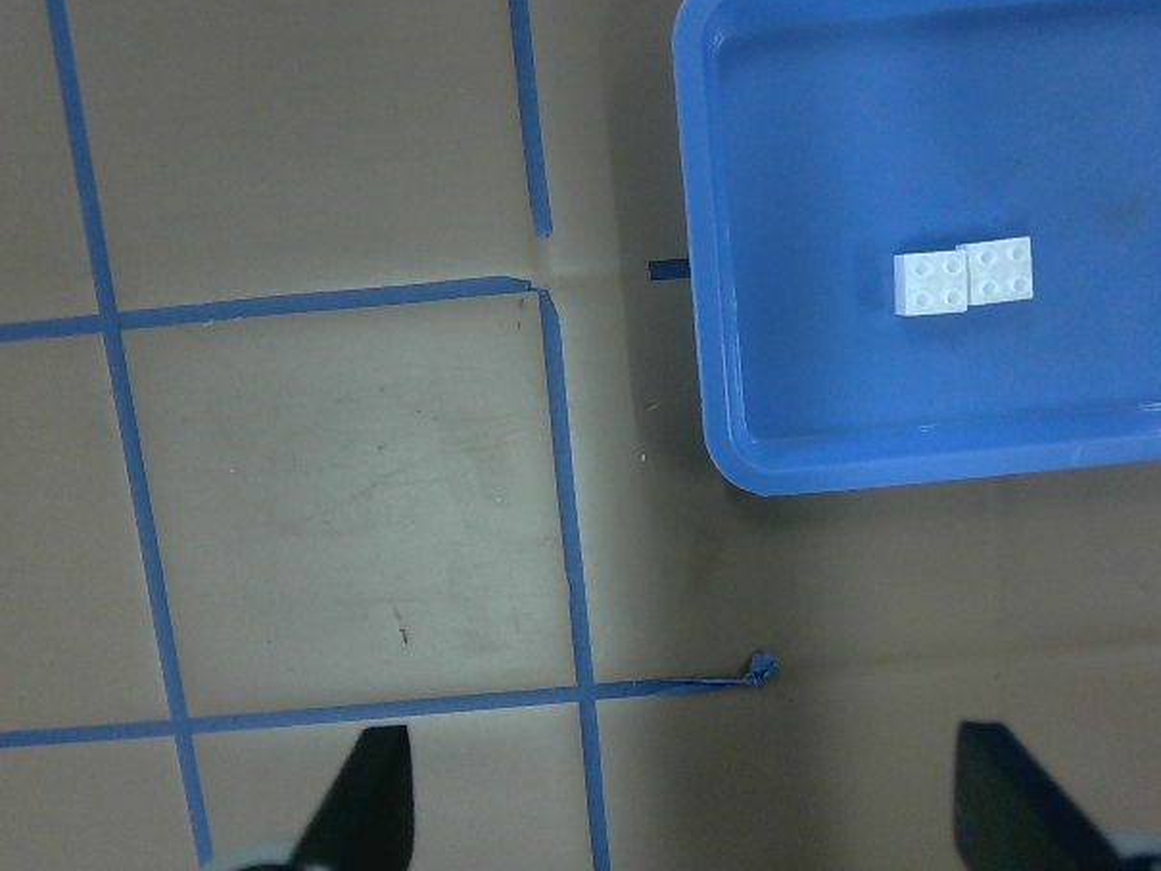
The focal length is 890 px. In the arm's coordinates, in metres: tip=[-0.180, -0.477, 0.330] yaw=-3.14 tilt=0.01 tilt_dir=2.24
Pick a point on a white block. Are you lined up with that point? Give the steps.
White block: pixel (931, 281)
Spot straight below the gripper: (642, 443)
Gap right in the picture ≈ 0.152 m
Gap up in the picture ≈ 0.086 m
Picture right, in the arm's axes = (cos(yaw), sin(yaw)) = (cos(-3.14), sin(-3.14)) = (-1.000, -0.002)
Picture up, in the arm's axes = (-sin(yaw), cos(yaw)) = (0.002, -1.000)
Move = gap right * picture right + gap up * picture up = 0.152 * (-1.000, -0.002) + 0.086 * (0.002, -1.000) = (-0.152, -0.086) m
Goal = tip + move = (-0.180, -0.477) + (-0.152, -0.086) = (-0.332, -0.563) m
Length of the move = sqrt((-0.152)^2 + (-0.086)^2) = 0.175 m
Lined up (within 0.02 m)? 0.175 >= 0.02, so no
